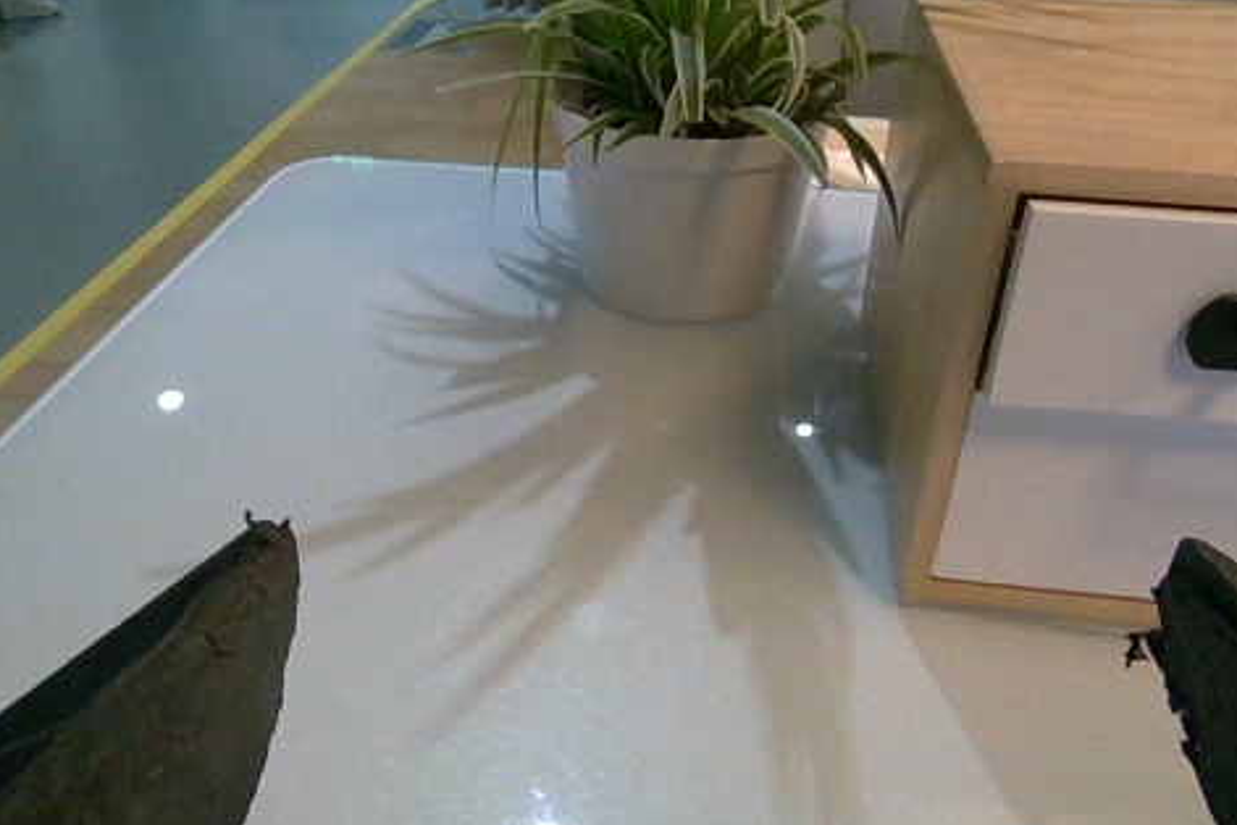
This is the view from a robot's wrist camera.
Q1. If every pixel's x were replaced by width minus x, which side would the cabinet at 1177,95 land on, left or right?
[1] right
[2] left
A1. 2

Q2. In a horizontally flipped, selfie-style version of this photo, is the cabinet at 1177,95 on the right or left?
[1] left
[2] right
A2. 1

